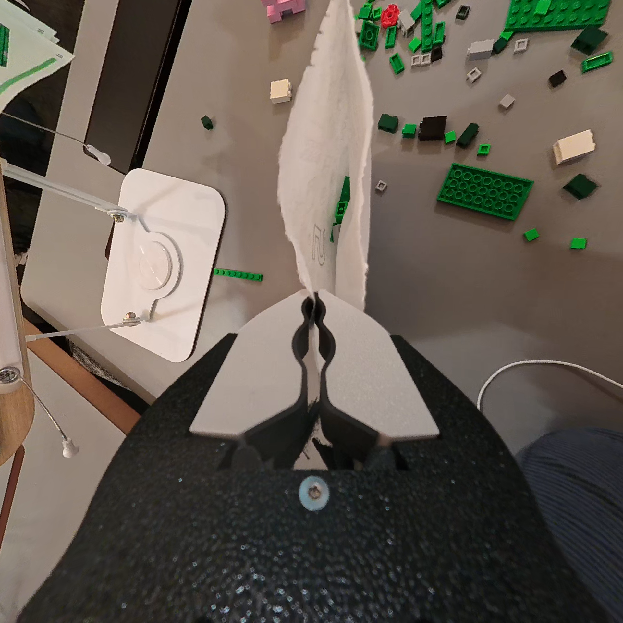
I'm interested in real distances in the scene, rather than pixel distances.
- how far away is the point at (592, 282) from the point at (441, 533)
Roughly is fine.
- 27 centimeters
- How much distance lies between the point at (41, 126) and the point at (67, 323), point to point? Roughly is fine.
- 179 centimeters
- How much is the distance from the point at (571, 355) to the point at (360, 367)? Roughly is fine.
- 24 centimeters
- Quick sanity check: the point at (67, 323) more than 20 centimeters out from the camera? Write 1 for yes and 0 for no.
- 1
